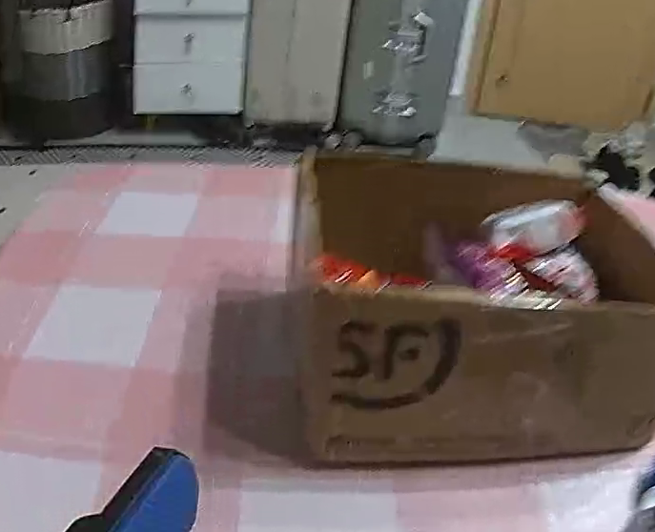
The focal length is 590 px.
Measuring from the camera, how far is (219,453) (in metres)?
0.303

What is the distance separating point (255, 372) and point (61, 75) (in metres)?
1.849

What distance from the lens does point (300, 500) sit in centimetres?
28.1

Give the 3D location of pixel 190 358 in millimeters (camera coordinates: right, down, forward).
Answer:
(-88, 57, 367)

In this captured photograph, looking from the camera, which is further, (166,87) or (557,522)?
(166,87)

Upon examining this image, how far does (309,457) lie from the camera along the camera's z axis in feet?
1.005

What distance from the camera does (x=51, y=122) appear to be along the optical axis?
6.185 ft

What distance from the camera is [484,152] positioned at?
7.434 ft

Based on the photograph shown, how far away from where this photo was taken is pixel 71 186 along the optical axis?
566 mm

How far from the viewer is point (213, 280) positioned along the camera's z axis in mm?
445

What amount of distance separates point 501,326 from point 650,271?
124 mm

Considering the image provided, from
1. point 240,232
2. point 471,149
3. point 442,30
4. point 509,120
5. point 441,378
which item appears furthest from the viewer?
point 509,120

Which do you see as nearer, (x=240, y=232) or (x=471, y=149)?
(x=240, y=232)

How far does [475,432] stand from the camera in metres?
0.289

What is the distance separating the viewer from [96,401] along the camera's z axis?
326 millimetres

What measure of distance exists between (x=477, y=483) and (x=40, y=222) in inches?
16.97

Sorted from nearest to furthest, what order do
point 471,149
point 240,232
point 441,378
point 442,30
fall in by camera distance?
point 441,378
point 240,232
point 442,30
point 471,149

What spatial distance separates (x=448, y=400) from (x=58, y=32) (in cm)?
194.3

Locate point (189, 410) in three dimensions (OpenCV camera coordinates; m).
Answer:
(-0.082, 0.081, 0.328)

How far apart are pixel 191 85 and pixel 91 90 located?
0.382 metres

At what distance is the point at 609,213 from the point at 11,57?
220.4cm

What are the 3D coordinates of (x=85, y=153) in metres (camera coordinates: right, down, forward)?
(-0.814, -0.368, 1.828)

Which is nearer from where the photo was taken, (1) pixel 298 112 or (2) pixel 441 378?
(2) pixel 441 378
